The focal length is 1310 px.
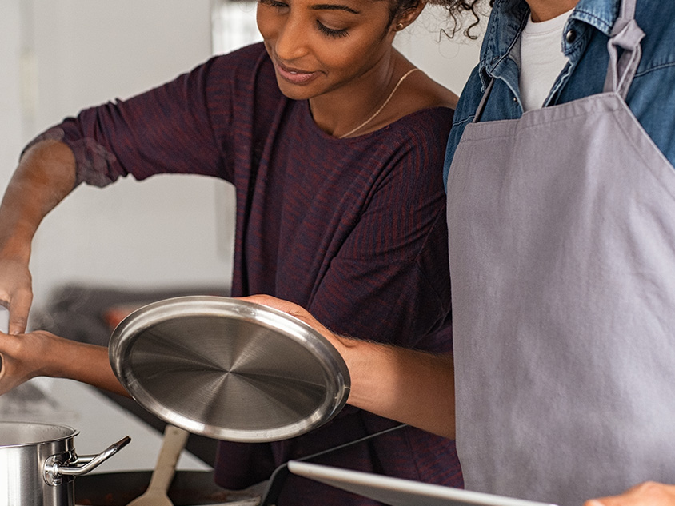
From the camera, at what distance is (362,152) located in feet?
5.12

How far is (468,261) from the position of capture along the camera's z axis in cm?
126

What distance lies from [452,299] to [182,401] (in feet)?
0.98

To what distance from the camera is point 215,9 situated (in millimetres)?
4664

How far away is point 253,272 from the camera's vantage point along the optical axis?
1713 millimetres

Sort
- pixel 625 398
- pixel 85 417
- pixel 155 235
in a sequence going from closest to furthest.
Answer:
pixel 625 398 < pixel 85 417 < pixel 155 235

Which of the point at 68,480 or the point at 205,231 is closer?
the point at 68,480

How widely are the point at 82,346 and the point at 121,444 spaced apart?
36 centimetres

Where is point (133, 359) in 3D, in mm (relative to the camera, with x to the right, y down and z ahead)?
(-202, 106, 1293)

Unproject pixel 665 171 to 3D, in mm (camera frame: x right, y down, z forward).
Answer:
(261, -65, 1064)

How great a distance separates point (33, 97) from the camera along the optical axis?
440 cm

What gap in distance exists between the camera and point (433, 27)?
4.32 metres

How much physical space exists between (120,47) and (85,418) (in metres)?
2.28

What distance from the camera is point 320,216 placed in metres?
1.59

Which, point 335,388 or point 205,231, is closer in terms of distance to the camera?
point 335,388

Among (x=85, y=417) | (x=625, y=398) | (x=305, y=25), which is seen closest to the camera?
(x=625, y=398)

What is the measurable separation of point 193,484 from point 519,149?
2.36ft

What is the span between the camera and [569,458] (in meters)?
1.14

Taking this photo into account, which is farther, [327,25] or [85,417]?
[85,417]

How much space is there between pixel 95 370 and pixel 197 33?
3.23 meters

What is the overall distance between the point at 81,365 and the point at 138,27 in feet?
10.5

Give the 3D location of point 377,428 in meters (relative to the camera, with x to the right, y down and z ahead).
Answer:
(0.05, 0.21, 1.57)

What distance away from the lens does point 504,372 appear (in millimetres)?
1209
